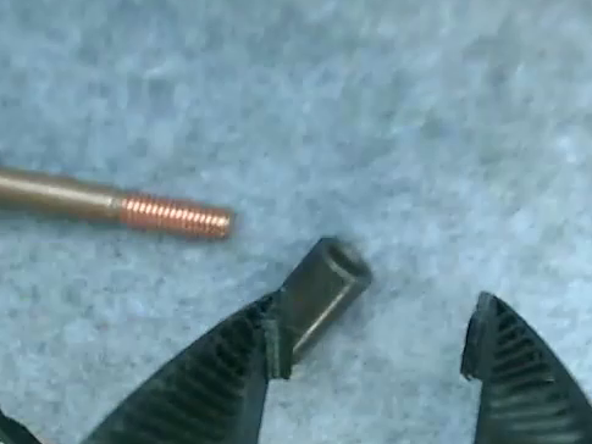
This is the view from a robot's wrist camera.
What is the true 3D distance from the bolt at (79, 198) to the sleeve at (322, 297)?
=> 6.5 centimetres
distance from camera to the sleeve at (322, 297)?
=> 14.0 centimetres
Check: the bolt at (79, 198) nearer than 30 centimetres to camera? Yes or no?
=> yes
